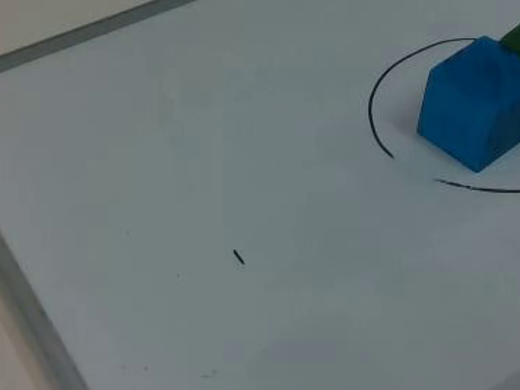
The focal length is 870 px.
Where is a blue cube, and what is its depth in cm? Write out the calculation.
Location: (482, 92)
Edge pixels: (449, 153), (510, 51)
Size in pixels = √((510 - 449)² + (153 - 51)²) = 119 px
Real size ≈ 6.8 cm
Distance = focal length × real size / size in pixels = 870 × 6.8 / 119 = 49.7 cm
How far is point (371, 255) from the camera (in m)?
0.48
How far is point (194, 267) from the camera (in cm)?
47.9
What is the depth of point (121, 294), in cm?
46.8
